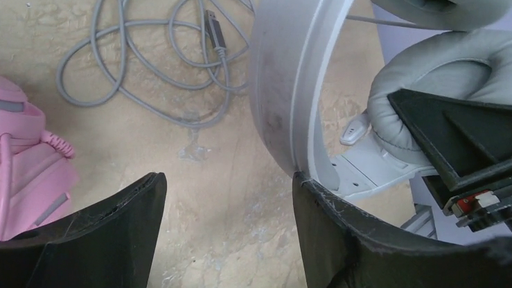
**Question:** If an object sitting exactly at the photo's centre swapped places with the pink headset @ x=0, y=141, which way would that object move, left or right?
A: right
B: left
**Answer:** B: left

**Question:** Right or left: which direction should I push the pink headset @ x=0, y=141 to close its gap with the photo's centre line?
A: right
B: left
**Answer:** A: right

